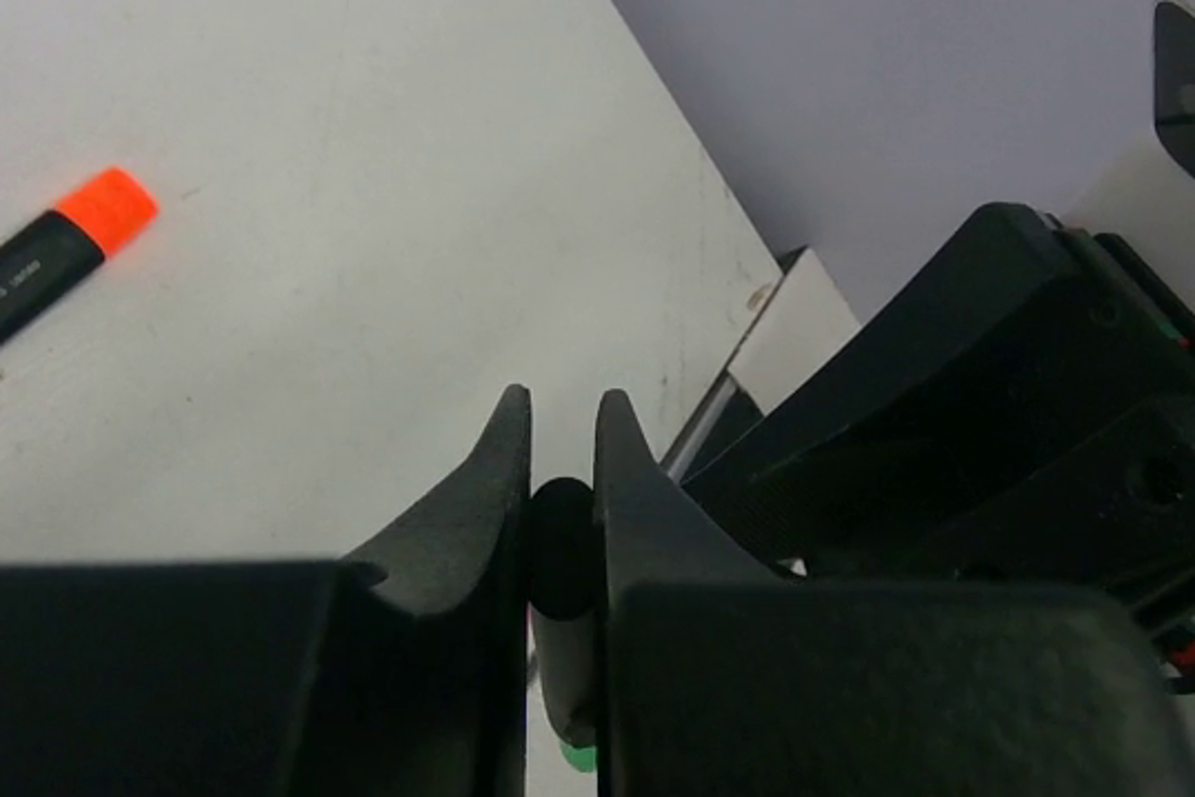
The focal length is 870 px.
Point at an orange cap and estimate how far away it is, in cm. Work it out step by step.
Pixel: (114, 207)
Endpoints: (84, 231), (135, 181)
Size in pixels = sqrt((135 - 84)^2 + (231 - 181)^2) = 71 px
True size: about 2.9 cm
Depth = focal length * true size / size in pixels = 870 * 2.9 / 71 = 35.5 cm
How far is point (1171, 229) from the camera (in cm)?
15.3
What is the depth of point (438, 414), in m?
0.439
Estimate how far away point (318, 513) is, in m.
0.378
